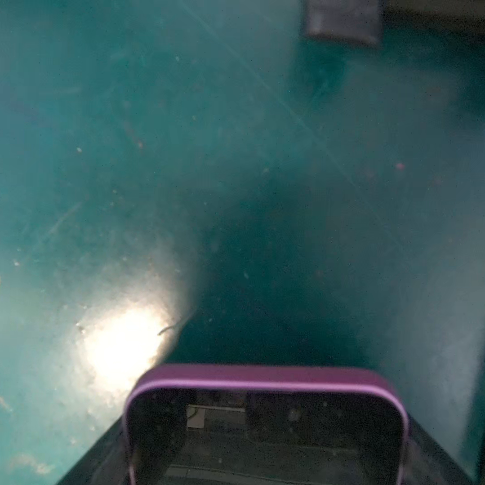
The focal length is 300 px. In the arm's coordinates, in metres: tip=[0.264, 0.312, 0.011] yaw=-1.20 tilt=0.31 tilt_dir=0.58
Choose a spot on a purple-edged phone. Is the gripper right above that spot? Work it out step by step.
Purple-edged phone: pixel (267, 448)
Going straight down, the gripper lands at: (253, 421)
Offset right in the image ~ 0.004 m
Offset up in the image ~ 0.002 m
Image right, in the arm's axes = (cos(yaw), sin(yaw)) = (cos(-1.20), sin(-1.20)) = (0.362, -0.932)
Image up, in the arm's axes = (-sin(yaw), cos(yaw)) = (0.932, 0.362)
Move = offset right * image right + offset up * image up = 0.004 * (0.362, -0.932) + 0.002 * (0.932, 0.362) = (0.003, -0.003) m
Goal = tip + move = (0.264, 0.312) + (0.003, -0.003) = (0.267, 0.309) m
Length of the move = sqrt(0.003**2 + (-0.003)**2) = 0.004 m
Lined up (within 0.02 m)? 0.004 < 0.02, so yes
